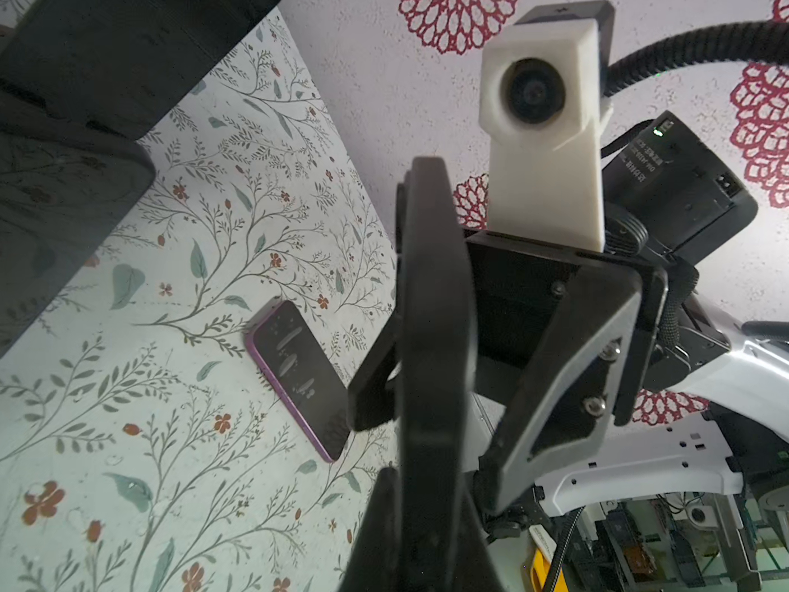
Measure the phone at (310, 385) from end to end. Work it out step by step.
True size ≈ 14.4 cm
Endpoints: (264, 318), (347, 437)
Size in the image = √((347 - 264)² + (437 - 318)²) = 145 px
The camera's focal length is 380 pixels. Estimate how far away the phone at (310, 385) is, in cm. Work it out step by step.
Depth = focal length · true size / size in the image = 380 · 14.4 / 145 = 37.7 cm
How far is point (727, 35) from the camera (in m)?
0.11
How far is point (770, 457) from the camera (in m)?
0.34
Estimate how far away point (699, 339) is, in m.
0.24
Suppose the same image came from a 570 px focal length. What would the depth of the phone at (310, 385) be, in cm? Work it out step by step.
Depth = focal length · true size / size in the image = 570 · 14.4 / 145 = 56.6 cm
